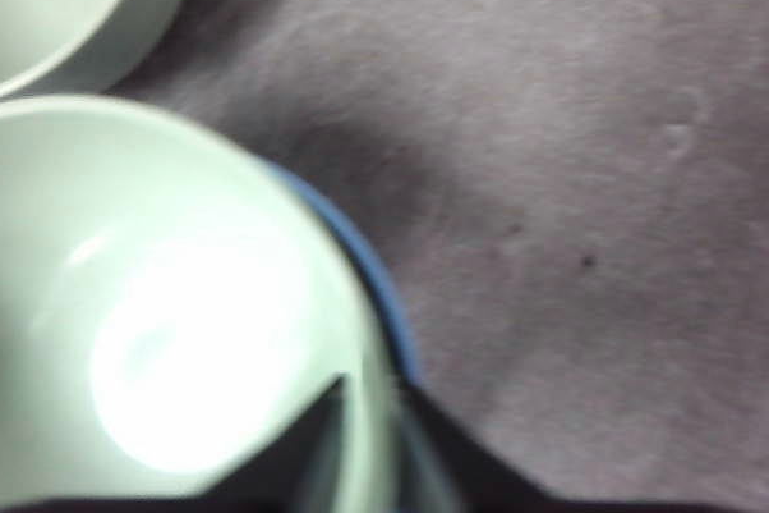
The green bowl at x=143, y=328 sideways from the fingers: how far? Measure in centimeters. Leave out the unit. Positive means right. -6.8
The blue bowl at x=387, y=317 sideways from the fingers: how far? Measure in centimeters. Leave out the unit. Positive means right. +0.5
